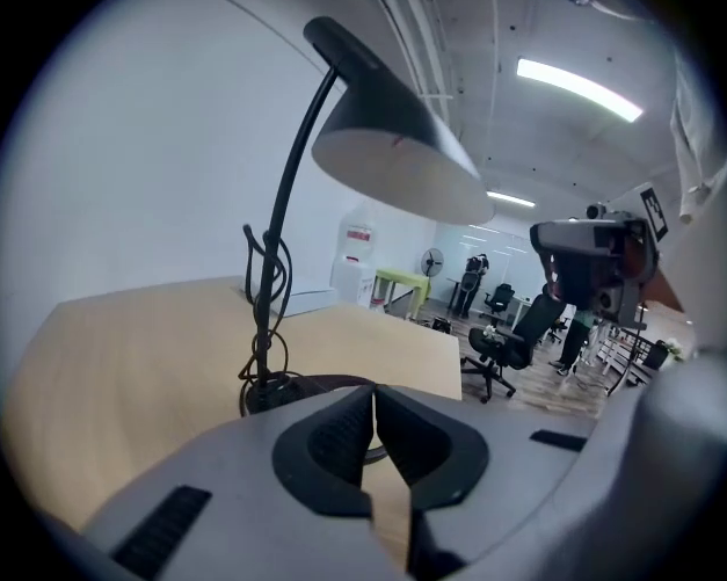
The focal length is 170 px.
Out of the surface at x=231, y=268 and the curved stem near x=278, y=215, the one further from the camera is the surface at x=231, y=268.
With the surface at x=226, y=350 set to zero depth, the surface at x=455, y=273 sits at 405.2 cm.
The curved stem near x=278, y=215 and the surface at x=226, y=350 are 29.7 cm apart.
